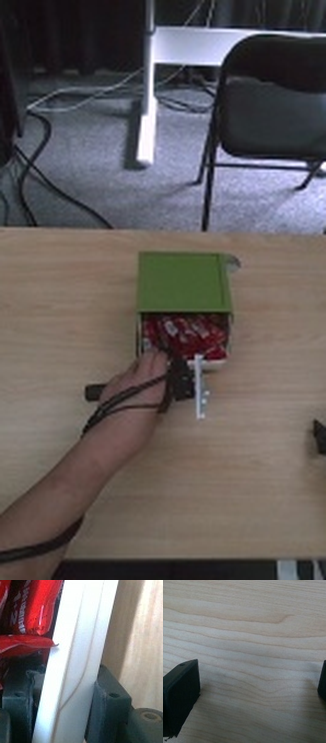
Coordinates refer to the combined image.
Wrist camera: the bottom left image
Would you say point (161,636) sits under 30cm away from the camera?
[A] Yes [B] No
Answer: [A] Yes
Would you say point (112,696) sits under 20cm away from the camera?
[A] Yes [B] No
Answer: [A] Yes
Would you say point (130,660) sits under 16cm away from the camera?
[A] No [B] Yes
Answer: [B] Yes
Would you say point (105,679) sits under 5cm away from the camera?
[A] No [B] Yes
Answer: [A] No
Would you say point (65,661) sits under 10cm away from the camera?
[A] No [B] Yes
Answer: [B] Yes
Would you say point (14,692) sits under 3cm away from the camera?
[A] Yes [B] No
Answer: [B] No
